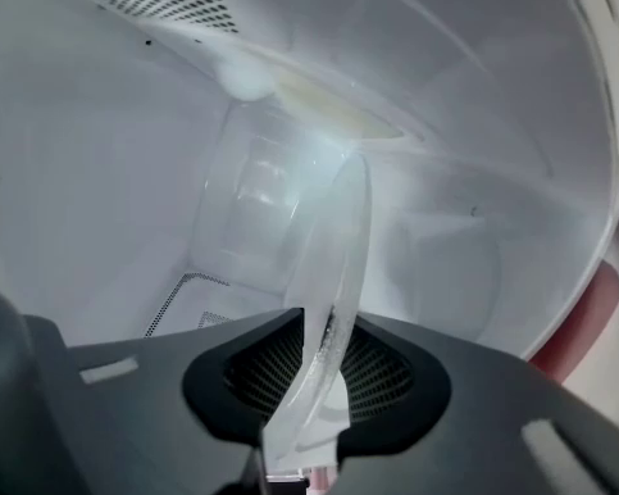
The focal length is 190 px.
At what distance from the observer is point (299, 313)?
102 mm

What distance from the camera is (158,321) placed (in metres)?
0.228

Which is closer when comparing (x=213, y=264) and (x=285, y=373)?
(x=285, y=373)

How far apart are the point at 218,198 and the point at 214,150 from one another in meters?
0.070

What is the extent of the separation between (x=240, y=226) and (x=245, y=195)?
2.01 inches

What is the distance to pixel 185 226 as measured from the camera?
0.261 m

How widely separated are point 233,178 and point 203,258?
14.9 centimetres

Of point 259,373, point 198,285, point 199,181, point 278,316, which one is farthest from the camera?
point 198,285

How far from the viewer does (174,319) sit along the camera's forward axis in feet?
0.802

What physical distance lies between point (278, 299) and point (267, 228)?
131mm

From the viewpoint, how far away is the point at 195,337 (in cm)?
7.0

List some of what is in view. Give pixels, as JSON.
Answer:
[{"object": "turntable plate", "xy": [341, 244]}]

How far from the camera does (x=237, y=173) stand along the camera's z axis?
26.1 centimetres

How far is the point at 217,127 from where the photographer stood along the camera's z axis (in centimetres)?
21.8

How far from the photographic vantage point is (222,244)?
1.018 ft

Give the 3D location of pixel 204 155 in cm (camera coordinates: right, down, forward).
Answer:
(-14.2, -11.8, 22.5)

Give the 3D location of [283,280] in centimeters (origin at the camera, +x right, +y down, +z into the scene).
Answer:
(-4.5, 5.8, 34.3)

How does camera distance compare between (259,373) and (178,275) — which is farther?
(178,275)
